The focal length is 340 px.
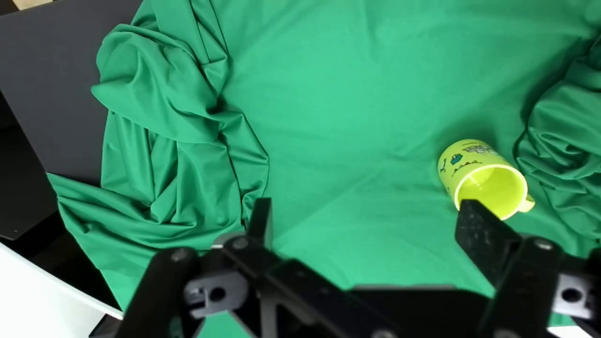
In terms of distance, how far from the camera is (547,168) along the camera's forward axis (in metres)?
0.472

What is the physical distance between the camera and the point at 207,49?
0.473 m

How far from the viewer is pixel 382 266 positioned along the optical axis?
0.617 m

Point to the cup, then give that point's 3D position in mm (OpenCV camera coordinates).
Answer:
(458, 165), at (208, -8, 461)

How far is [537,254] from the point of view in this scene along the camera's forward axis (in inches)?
4.33

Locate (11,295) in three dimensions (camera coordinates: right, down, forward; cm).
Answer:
(-65.1, 27.9, 77.3)

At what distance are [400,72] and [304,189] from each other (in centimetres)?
23.4

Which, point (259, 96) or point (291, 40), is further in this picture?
point (259, 96)

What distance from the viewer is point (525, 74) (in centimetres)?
45.9

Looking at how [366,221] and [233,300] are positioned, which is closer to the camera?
[233,300]

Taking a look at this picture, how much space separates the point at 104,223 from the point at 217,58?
358mm

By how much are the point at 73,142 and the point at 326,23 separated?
17.92 inches

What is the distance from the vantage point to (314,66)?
0.487 m

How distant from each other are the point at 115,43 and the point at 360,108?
358 mm

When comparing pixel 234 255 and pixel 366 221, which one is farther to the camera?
pixel 366 221

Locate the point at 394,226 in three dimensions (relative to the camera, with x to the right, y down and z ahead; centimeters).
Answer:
(15.5, 9.4, 58.3)

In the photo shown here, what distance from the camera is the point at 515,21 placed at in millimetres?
434

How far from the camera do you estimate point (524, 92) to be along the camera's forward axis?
46.8 centimetres
